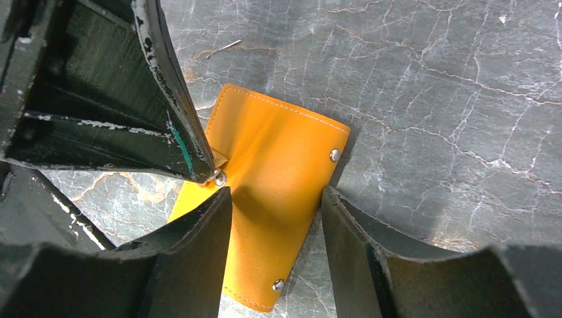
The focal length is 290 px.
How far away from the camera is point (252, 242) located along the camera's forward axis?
0.146 m

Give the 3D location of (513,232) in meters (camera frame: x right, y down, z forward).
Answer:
(0.100, 0.031, 0.121)

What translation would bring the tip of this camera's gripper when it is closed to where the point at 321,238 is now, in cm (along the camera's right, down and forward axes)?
(2.4, 2.5, 0.3)

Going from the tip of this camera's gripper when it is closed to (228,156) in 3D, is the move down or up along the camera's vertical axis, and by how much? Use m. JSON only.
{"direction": "up", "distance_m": 0.019}

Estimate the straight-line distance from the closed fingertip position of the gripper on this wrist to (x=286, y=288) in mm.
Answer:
54

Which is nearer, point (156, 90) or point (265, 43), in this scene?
point (156, 90)

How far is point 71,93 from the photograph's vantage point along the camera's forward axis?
96 millimetres

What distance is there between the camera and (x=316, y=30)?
0.548 ft

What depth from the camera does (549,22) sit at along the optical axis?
12.5 cm

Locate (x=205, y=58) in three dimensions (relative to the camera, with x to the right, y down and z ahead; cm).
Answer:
(-5.1, -7.0, 19.7)

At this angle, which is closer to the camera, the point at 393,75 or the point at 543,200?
the point at 543,200

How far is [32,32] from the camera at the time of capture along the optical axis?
0.069 metres

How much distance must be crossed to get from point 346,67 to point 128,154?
0.118 meters

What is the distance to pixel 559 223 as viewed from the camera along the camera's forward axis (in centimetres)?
11.6

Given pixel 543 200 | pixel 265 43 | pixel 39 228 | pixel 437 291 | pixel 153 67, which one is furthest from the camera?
pixel 39 228

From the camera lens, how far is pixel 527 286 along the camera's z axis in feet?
0.102

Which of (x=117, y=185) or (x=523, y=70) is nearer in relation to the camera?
(x=523, y=70)

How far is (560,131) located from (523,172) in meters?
0.022

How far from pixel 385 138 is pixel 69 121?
0.438 feet

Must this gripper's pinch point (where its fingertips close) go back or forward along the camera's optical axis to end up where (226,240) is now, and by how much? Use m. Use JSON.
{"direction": "back", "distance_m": 0.021}

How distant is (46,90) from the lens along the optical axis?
9.0cm

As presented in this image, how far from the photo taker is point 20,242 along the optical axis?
251 millimetres

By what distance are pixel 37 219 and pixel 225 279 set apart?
8.19 inches

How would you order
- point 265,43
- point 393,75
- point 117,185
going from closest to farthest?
point 393,75
point 265,43
point 117,185

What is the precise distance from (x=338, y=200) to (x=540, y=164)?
87mm

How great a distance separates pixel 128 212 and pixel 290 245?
132 mm

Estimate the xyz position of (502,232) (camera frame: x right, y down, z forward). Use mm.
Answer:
(96, 32, 123)
